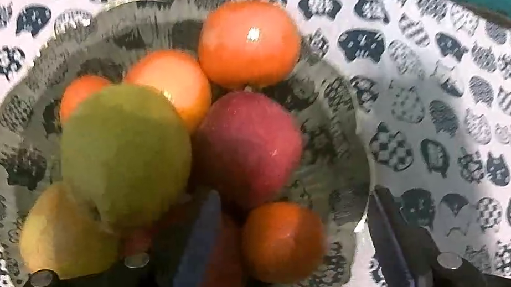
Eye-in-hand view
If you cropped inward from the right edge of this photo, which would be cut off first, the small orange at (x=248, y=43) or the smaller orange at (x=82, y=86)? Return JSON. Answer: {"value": "the small orange"}
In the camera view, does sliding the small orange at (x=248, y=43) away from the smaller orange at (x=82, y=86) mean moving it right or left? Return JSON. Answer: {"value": "right"}
